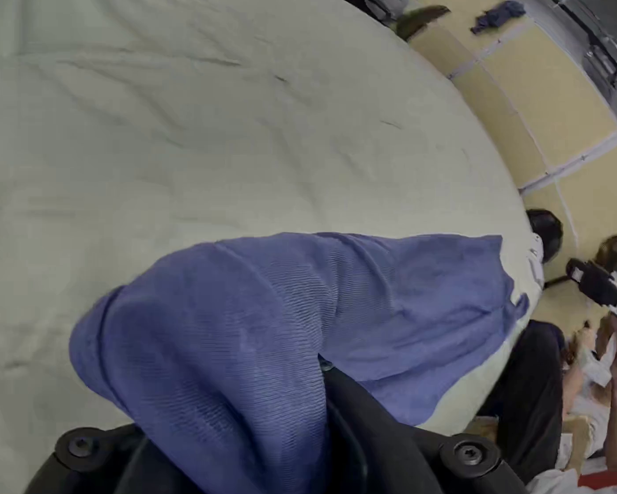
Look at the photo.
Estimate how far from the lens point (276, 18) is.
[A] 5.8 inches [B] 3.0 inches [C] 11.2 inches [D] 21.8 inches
[C]

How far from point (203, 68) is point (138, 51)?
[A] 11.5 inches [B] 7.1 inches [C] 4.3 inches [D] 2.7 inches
[D]

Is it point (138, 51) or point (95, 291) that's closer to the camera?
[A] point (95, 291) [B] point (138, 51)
[A]

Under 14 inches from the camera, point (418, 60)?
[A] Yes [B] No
[B]

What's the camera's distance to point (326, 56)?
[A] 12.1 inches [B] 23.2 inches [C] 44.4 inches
[A]

